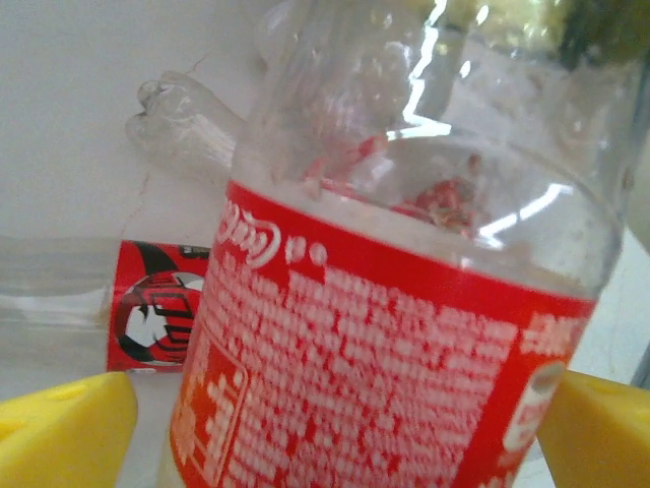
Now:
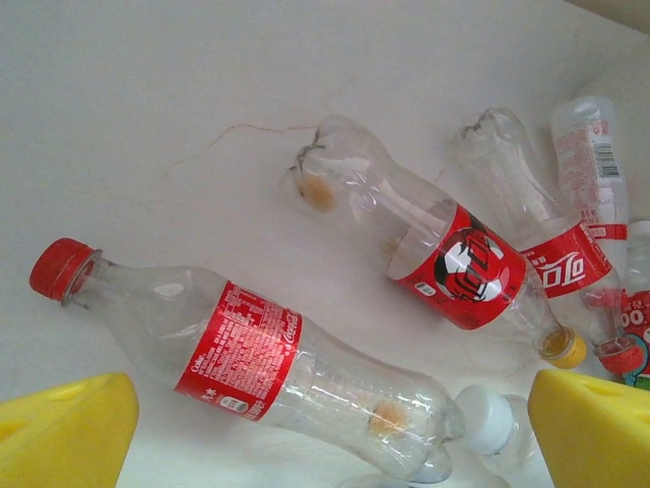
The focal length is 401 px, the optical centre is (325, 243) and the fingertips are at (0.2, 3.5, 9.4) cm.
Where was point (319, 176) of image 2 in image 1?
out of view
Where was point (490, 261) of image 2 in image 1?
[193, 304]
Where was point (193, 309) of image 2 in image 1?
out of view
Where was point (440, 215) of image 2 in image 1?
[91, 285]
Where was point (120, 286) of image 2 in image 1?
out of view
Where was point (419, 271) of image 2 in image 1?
[113, 364]
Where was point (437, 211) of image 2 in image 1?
[85, 284]
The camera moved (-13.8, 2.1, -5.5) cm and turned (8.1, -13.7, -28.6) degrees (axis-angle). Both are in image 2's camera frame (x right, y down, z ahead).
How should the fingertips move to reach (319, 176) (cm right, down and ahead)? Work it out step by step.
Same point in image 1: out of view, so can't triangulate
Estimated depth ≈ 25.6 cm
Right of the camera = (x - centre x) · depth / focal length = (319 - 325) · 25.6 / 401 = -0.4 cm
Down from the camera = (y - centre y) · depth / focal length = (176 - 243) · 25.6 / 401 = -4.3 cm
Offset = (right, down, depth) - fingertips = (-0.4, -4.3, 25.6) - (0.2, 3.5, 9.4) = (-0.6, -7.8, 16.2) cm
If I closed now, would that point be between the fingertips? no
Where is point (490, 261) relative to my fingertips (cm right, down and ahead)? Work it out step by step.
Same point in image 1: (193, 304)
Lens distortion: small
Corrected for the turn = (193, 304) rotated by (-8.1, 13.7, 28.6) degrees = (262, 310)
Disparity in x = 262 - 490 = -228 px
Pixels from centre = 262 - 325 = -63 px
Depth = (focal length · move right - pixels from centre · move ahead) / disparity = (401 · (-13.8) - (-63) · (-5.5)) / (-228) = (-5533.8 - 346.5) / (-228) = -5880.3 / (-228) = 25.8 cm
Right of the camera = (x - centre x) · depth / focal length = (490 - 325) · 25.8 / 401 = 10.6 cm
Down from the camera = (y - centre y) · depth / focal length = (261 - 243) · 25.8 / 401 = 1.2 cm
Offset = (right, down, depth) - fingertips = (10.6, 1.2, 25.8) - (0.2, 3.5, 9.4) = (10.4, -2.3, 16.4) cm
If I closed now, would that point be between the fingertips? no
